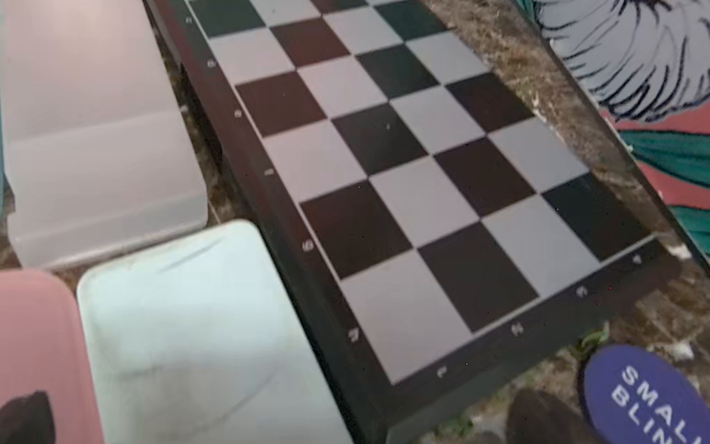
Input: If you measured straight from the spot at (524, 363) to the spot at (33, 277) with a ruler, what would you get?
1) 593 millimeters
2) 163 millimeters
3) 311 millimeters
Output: 2
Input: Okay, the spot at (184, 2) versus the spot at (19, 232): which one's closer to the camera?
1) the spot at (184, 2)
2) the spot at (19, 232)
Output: 2
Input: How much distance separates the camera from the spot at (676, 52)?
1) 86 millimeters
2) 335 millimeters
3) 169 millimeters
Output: 2
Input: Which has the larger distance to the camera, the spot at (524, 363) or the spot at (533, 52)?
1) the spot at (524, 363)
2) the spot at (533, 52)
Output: 2
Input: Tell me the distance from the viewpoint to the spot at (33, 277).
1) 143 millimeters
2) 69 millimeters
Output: 1
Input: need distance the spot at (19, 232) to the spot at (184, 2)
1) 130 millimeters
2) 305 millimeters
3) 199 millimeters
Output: 1
